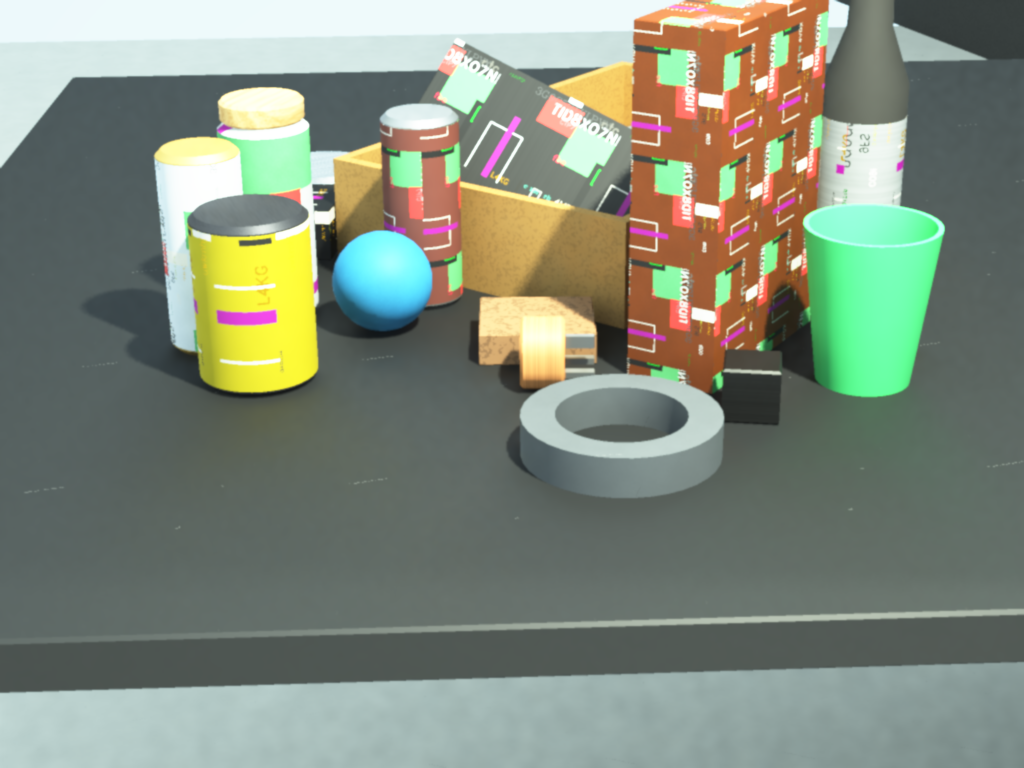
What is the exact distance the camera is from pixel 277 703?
2.169 meters

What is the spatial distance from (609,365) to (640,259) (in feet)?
0.273

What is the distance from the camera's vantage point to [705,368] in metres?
1.075

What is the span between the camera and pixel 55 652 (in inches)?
32.67

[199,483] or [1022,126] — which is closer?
[199,483]

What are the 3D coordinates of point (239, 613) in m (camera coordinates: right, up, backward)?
(-0.131, -0.111, -0.847)

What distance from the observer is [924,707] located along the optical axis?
2147 mm

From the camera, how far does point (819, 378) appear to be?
1093 millimetres

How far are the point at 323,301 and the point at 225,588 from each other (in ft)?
1.313

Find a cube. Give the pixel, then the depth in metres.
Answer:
[751,386], 1.030 metres

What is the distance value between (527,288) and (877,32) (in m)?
0.297

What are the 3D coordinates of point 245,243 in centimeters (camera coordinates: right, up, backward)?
(-15.8, 8.3, -104.0)

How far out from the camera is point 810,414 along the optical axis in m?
1.052

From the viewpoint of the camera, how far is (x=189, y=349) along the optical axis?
1.141m

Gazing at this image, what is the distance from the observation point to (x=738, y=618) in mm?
839

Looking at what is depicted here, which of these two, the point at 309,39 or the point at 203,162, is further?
the point at 309,39

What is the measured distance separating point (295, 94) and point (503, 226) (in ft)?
0.554

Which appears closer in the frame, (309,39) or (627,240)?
(627,240)

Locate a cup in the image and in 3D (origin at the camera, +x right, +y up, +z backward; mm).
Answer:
[868,293], at (211, 54, -1040)
